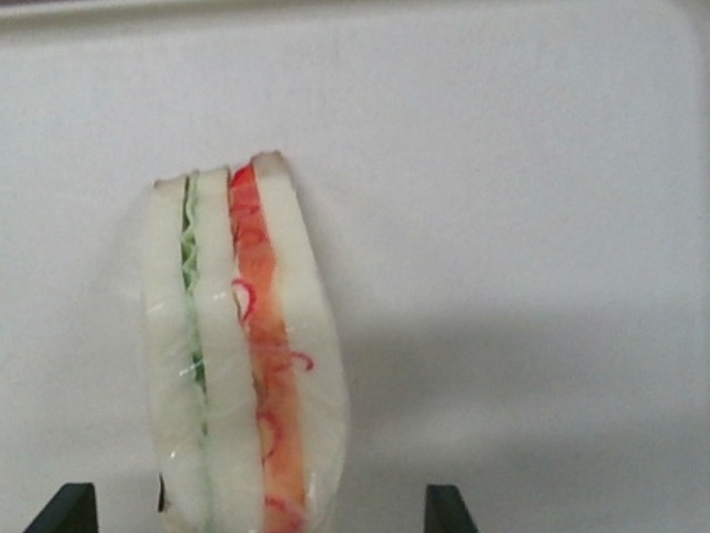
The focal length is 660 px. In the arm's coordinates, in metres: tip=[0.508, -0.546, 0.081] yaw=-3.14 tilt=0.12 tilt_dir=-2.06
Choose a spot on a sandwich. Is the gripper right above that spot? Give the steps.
Sandwich: at (244, 403)
Going straight down, the gripper lands at: (265, 503)
Offset right in the picture ≈ -0.005 m
Offset up in the picture ≈ 0.026 m
Picture right, in the arm's axes = (cos(yaw), sin(yaw)) = (cos(-3.14), sin(-3.14)) = (-1.000, -0.002)
Picture up, in the arm's axes = (-sin(yaw), cos(yaw)) = (0.002, -1.000)
Move = offset right × picture right + offset up × picture up = -0.005 × (-1.000, -0.002) + 0.026 × (0.002, -1.000) = (0.005, -0.026) m
Goal = tip + move = (0.508, -0.546) + (0.005, -0.026) = (0.513, -0.572) m
Distance to move = √(0.005² + (-0.026)²) = 0.026 m
Lined up (within 0.02 m)? 0.026 ≥ 0.02, so no
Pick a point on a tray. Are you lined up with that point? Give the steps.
Tray: at (563, 217)
Going straight down, the gripper lands at: (265, 503)
Offset right in the picture ≈ 0.108 m
Offset up in the picture ≈ 0.075 m
Picture right, in the arm's axes = (cos(yaw), sin(yaw)) = (cos(-3.14), sin(-3.14)) = (-1.000, -0.002)
Picture up, in the arm's axes = (-sin(yaw), cos(yaw)) = (0.002, -1.000)
Move = offset right × picture right + offset up × picture up = 0.108 × (-1.000, -0.002) + 0.075 × (0.002, -1.000) = (-0.108, -0.075) m
Goal = tip + move = (0.508, -0.546) + (-0.108, -0.075) = (0.400, -0.621) m
Distance to move = √((-0.108)² + (-0.075)²) = 0.131 m
Lined up (within 0.02 m)? 0.131 ≥ 0.02, so no
